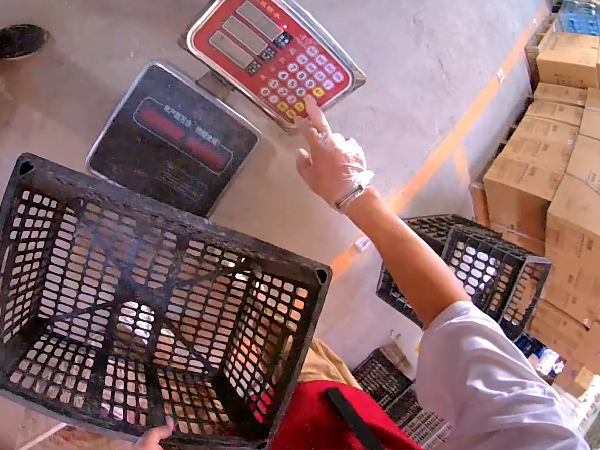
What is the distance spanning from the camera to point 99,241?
1.787ft

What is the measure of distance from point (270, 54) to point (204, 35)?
0.319ft

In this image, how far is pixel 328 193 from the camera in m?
0.431

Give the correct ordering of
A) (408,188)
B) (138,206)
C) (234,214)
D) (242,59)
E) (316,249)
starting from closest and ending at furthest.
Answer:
(242,59)
(138,206)
(234,214)
(316,249)
(408,188)

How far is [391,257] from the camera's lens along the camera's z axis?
391mm

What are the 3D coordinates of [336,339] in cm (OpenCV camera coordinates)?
(17.4, 51.0, 132.4)

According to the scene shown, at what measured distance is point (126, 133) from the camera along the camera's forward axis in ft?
1.944

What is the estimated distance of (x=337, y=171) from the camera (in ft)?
1.367

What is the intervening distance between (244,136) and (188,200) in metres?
0.203

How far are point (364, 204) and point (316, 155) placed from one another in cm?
9.7

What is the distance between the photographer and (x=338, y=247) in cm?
114.4

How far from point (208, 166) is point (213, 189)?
5.8cm

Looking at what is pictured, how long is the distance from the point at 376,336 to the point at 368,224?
119.3 centimetres

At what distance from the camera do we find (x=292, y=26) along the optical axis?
0.356 m

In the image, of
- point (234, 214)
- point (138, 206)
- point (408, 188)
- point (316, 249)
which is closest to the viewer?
point (138, 206)

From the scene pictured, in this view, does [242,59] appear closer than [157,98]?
Yes

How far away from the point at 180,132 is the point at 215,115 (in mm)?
89

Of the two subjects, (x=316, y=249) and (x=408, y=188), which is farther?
(x=408, y=188)

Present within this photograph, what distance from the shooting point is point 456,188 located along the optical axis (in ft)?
4.564

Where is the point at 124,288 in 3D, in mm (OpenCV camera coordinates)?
(-367, 136, 575)

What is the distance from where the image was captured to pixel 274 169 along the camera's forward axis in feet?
2.917

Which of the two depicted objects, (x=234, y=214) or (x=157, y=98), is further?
(x=234, y=214)

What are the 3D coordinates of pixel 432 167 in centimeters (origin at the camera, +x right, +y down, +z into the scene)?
(57.9, -24.7, 125.3)
